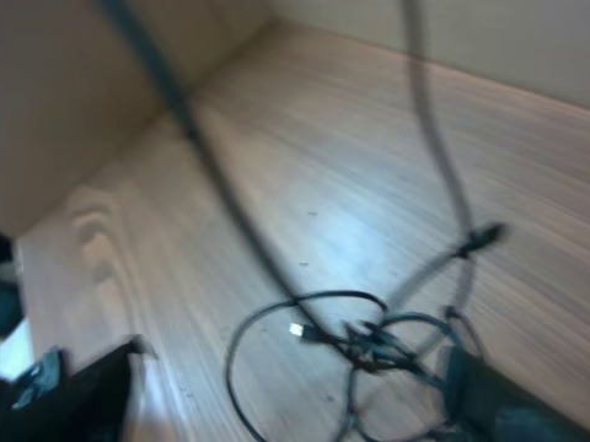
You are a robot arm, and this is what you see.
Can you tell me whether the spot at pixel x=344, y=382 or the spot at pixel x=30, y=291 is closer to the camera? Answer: The spot at pixel x=344, y=382
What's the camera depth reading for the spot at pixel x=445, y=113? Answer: 56.3 centimetres
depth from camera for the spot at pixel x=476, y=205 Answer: 46.7 centimetres
